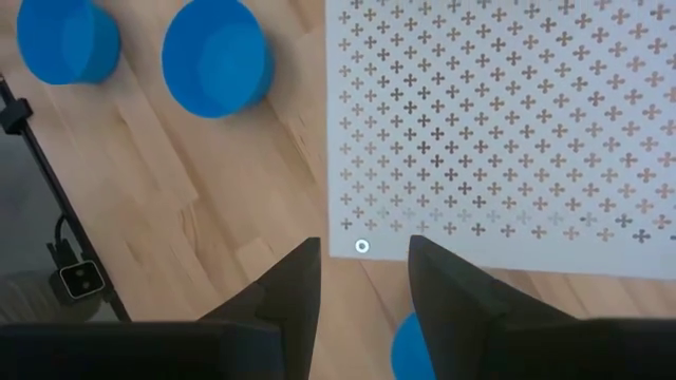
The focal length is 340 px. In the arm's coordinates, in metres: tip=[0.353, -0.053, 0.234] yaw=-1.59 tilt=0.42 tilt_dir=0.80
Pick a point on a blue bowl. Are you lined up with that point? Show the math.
Blue bowl: at (217, 56)
Where the gripper would land: (406, 209)
Error right in the image: about -0.224 m
Error up in the image: about 0.150 m
Image right, in the arm's axes = (cos(yaw), sin(yaw)) = (cos(-1.59), sin(-1.59)) = (-0.019, -1.000)
Image up, in the arm's axes = (-sin(yaw), cos(yaw)) = (1.000, -0.019)
Move = error right * image right + error up * image up = -0.224 * (-0.019, -1.000) + 0.150 * (1.000, -0.019) = (0.154, 0.221) m
Goal = tip + move = (0.353, -0.053) + (0.154, 0.221) = (0.507, 0.168) m
Length of the move = sqrt(0.154^2 + 0.221^2) = 0.269 m
Lined up (within 0.02 m)? 0.269 >= 0.02, so no
